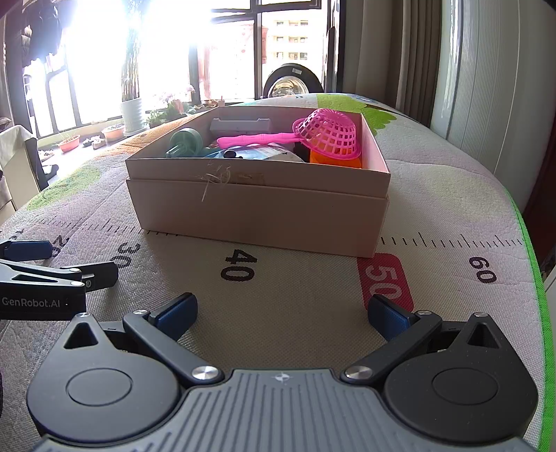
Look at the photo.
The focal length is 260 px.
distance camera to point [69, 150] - 246.7 cm
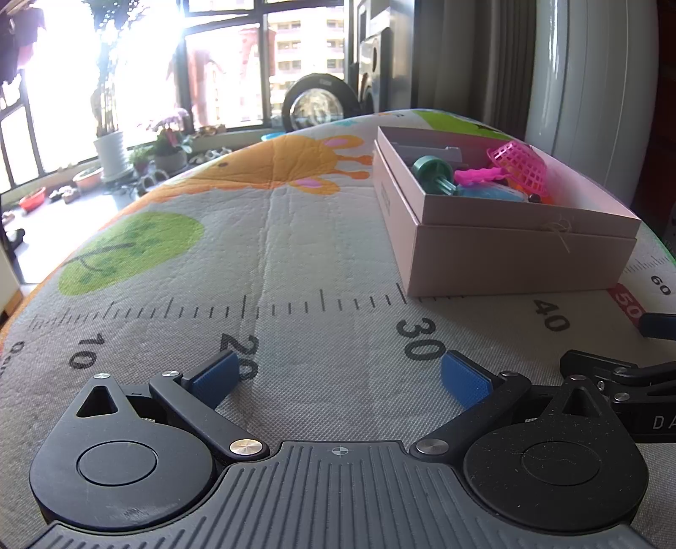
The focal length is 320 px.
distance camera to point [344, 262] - 23.0 cm
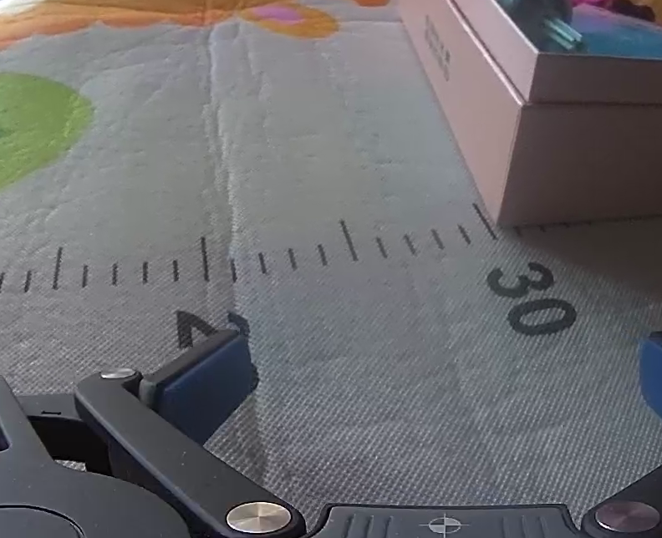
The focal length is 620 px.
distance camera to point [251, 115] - 27.0 cm
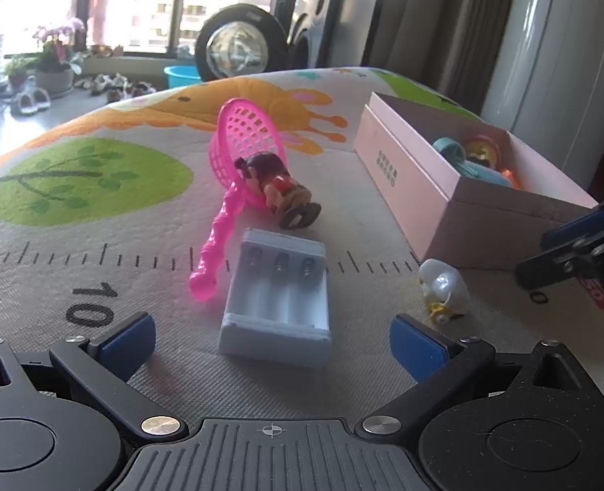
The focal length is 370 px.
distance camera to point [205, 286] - 17.6 cm
